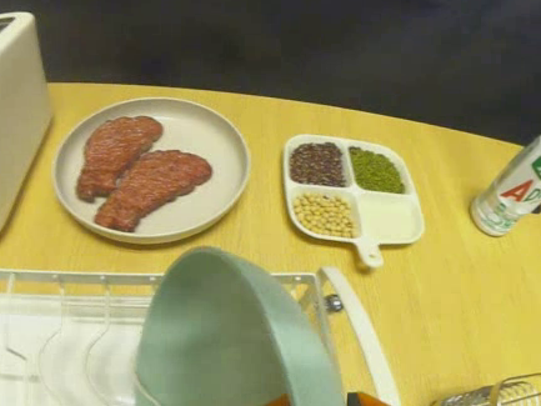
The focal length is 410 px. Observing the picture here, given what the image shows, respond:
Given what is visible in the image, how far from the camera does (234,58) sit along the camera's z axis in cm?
58.6

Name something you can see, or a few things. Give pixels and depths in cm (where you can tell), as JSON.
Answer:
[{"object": "bottle", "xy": [530, 179], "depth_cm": 38.7}, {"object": "pale green plate", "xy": [223, 347]}, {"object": "bare wooden table", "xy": [471, 311], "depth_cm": 38.1}, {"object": "divided dish", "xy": [352, 193], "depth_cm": 44.1}]

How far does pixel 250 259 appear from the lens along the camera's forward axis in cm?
37.9

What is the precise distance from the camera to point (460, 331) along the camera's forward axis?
361 millimetres

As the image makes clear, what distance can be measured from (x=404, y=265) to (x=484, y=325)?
116 millimetres

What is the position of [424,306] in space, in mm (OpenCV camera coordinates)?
(153, 119, 378)

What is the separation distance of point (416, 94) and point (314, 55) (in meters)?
0.207

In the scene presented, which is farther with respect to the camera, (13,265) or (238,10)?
(238,10)

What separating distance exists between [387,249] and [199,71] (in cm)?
41.2

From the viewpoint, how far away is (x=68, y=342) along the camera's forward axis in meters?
0.274

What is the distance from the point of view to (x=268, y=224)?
412 millimetres

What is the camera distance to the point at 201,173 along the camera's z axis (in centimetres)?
41.8

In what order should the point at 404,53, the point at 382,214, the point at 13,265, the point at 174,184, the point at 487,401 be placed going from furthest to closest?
the point at 404,53
the point at 382,214
the point at 174,184
the point at 13,265
the point at 487,401

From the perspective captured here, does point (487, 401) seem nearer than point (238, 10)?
Yes

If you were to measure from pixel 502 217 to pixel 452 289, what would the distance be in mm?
131

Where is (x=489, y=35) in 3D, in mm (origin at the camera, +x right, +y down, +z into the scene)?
(348, -335, 562)

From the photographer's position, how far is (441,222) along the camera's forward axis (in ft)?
1.534

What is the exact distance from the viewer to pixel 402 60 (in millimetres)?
610
